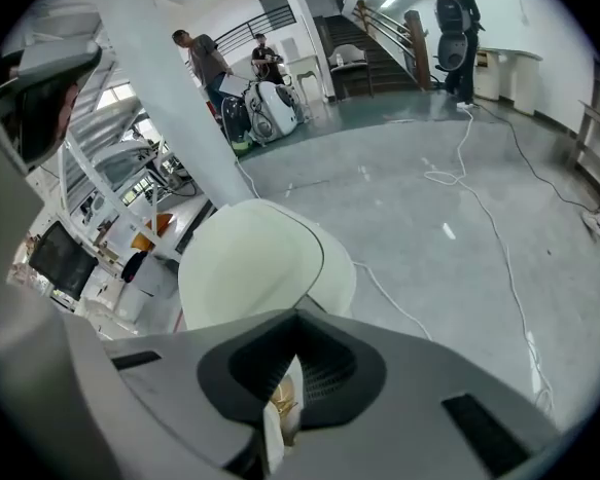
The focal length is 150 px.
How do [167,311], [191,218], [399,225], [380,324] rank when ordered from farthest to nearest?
[191,218]
[167,311]
[399,225]
[380,324]

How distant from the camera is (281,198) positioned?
0.933 m

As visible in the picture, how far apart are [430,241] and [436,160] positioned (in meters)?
0.586

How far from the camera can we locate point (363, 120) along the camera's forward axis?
2.342 feet

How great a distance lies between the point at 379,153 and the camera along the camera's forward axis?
718 mm

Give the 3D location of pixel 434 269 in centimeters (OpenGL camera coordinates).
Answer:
(43.7, -10.2, -41.3)

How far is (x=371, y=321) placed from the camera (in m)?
0.403

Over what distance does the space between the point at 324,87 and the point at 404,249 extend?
2306 mm

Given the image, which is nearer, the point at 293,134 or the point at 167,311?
the point at 167,311

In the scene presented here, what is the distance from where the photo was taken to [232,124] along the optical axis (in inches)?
30.40

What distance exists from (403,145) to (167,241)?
147.5 cm

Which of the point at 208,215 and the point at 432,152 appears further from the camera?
the point at 208,215

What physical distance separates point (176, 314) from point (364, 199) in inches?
42.62

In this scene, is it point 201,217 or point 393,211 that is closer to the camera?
point 393,211

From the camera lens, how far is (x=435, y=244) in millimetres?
458

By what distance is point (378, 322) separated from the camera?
393 millimetres

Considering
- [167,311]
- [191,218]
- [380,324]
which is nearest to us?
[380,324]

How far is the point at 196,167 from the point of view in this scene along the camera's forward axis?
72.1cm

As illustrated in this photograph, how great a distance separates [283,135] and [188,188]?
840mm

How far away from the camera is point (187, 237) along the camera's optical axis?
0.821 meters

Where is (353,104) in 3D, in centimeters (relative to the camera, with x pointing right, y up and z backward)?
(52.2, 130.3, -115.4)

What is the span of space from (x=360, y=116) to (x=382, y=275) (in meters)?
0.966

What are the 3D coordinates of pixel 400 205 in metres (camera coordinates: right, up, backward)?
(0.450, 0.152, -0.615)
